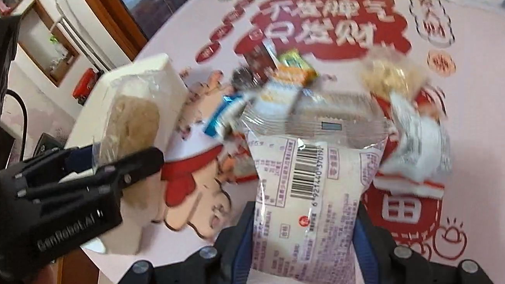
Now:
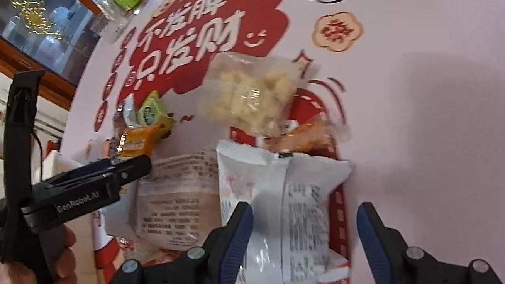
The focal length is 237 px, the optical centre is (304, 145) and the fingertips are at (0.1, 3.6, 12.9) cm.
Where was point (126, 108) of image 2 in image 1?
[269, 50]
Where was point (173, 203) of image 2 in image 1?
[339, 119]
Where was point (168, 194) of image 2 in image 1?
[338, 111]
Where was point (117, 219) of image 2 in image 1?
[277, 115]
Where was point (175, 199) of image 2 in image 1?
[341, 117]
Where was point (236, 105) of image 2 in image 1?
[392, 79]
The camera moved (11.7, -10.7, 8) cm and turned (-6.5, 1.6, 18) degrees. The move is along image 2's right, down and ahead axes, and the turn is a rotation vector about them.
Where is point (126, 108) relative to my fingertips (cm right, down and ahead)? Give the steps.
Match in image 1: (269, 50)
Lens distortion: too large to triangulate
Estimated depth: about 23.2 cm
Right of the camera: about -22.4 cm
Down from the camera: about -4.7 cm
Offset = (right, down, depth) - fingertips = (-22.4, -4.7, 23.2) - (0.1, 3.6, 12.9) = (-22.5, -8.3, 10.3) cm
Would the fingertips close on that exact spot? no
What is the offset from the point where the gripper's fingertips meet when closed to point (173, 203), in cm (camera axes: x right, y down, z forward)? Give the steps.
Match in image 1: (339, 119)
Lens distortion: too large to triangulate
Estimated depth: about 15.2 cm
Right of the camera: about -9.7 cm
Down from the camera: about 4.3 cm
Offset = (right, down, depth) - fingertips = (-9.7, 4.3, 15.2) - (0.1, 3.6, 12.9) = (-9.8, 0.7, 2.3) cm
Would the fingertips close on that exact spot? no
